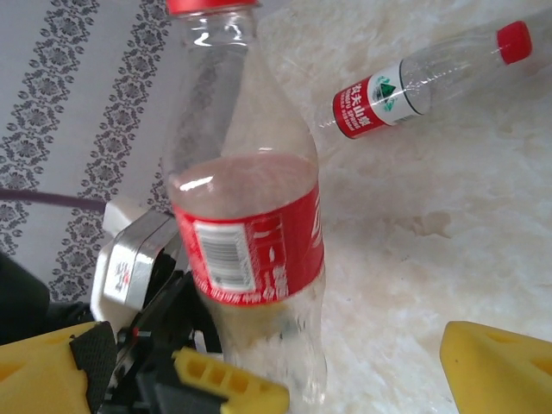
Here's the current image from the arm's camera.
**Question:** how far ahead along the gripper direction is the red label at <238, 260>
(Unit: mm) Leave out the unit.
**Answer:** 47

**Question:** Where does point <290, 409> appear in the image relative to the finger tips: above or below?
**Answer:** Below

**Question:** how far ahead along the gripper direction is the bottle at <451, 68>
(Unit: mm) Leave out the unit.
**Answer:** 330

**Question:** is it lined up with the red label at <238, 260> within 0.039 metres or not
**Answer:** Yep

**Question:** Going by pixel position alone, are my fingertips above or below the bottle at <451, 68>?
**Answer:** Below

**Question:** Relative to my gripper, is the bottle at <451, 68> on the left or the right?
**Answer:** right

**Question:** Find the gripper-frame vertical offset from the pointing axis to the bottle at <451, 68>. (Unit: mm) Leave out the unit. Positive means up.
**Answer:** 52

